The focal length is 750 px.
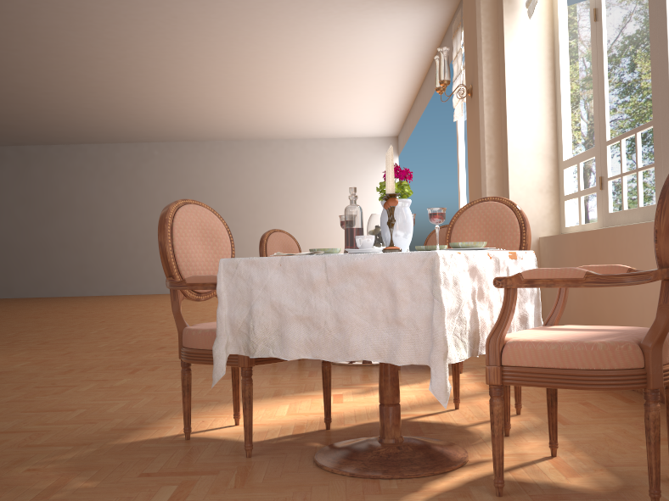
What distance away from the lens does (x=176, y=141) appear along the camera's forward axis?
1981cm

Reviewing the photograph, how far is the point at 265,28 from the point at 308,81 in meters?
3.18

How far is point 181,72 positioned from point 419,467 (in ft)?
38.0

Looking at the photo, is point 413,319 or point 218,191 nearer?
point 413,319

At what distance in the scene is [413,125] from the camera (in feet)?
52.3

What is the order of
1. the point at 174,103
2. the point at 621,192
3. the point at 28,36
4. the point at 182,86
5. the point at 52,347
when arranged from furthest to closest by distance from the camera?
the point at 174,103 > the point at 182,86 > the point at 28,36 > the point at 52,347 > the point at 621,192

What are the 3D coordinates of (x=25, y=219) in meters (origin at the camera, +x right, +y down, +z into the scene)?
(-8.11, -0.80, 19.90)

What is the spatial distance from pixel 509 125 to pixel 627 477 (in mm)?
3449

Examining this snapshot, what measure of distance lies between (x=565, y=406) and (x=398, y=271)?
161cm

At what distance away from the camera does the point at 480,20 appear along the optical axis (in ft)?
17.9

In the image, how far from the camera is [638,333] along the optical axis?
82.3 inches

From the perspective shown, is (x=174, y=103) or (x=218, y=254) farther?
(x=174, y=103)

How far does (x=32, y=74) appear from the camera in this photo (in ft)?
41.9

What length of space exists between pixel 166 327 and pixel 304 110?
8.89 m

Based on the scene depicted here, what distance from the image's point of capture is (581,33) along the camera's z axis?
185 inches

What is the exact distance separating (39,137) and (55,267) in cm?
341

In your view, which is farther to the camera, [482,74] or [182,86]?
[182,86]

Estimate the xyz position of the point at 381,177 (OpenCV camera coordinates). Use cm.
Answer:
(125, -193, 1987)

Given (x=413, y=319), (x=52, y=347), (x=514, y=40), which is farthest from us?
(x=52, y=347)

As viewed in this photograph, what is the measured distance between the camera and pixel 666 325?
1897 mm

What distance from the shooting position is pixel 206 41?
11.2 metres

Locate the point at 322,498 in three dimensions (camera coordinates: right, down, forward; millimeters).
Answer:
(-34, 689, 2096)

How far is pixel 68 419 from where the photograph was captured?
334 cm
